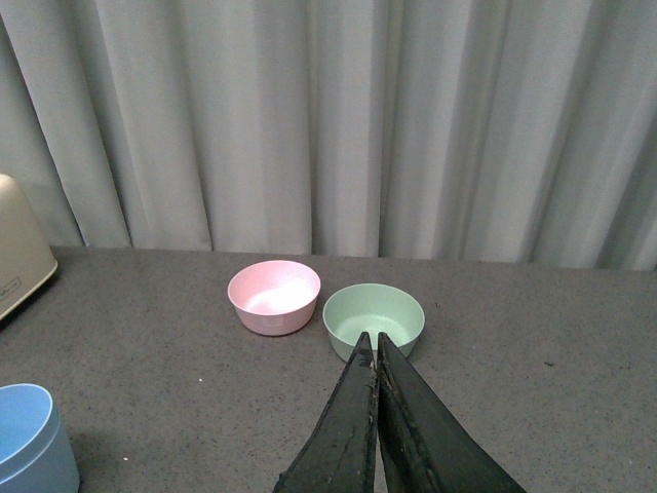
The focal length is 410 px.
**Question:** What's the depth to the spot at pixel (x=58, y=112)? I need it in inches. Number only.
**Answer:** 22.4

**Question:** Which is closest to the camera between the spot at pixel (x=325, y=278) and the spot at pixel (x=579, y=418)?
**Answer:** spot at pixel (x=579, y=418)

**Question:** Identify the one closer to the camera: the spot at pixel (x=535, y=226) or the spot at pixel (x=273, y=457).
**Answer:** spot at pixel (x=273, y=457)

